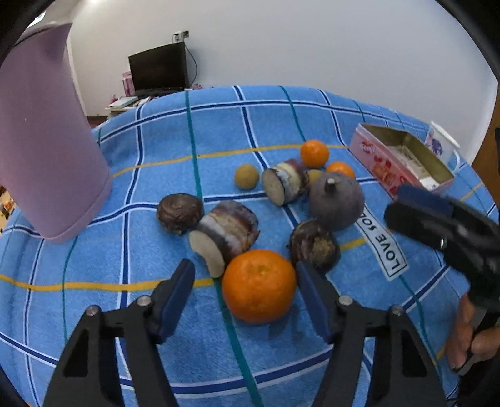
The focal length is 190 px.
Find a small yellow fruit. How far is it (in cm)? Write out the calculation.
Pixel: (247, 175)
Endpoints: (247, 163), (247, 189)
Size in pixels = 189 - 163 = 26 px
Actual size ≈ 2.6 cm
Distance = focal length × actual size / size in pixels = 190 × 2.6 / 26 = 19.0 cm
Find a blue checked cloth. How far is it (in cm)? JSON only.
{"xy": [219, 361], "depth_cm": 9.3}
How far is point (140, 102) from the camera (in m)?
1.408
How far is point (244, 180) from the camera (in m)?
0.186
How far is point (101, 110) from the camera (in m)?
2.208
